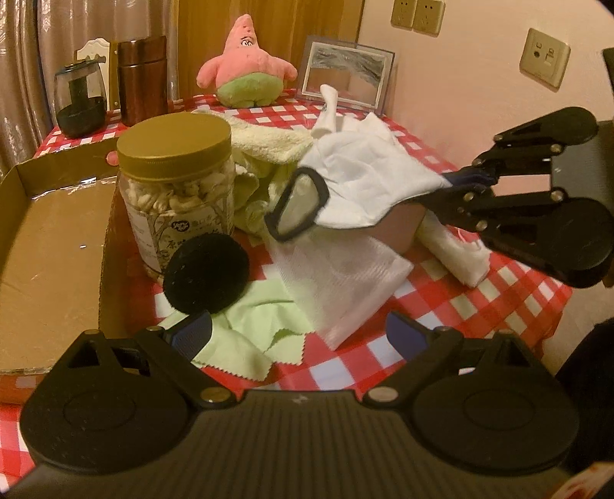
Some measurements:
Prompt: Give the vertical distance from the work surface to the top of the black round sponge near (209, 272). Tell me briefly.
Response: It reaches 2.5 inches.

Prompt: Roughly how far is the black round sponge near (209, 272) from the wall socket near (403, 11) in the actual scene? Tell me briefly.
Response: I get 28.2 inches.

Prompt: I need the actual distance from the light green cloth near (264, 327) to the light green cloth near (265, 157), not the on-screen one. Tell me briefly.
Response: Around 6.6 inches.

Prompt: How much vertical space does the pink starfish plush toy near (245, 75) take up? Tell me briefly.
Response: Its top is 7.3 inches up.

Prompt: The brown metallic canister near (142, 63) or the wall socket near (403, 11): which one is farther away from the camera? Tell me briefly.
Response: That's the wall socket.

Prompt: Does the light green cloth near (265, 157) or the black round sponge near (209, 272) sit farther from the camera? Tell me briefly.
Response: The light green cloth is further away.

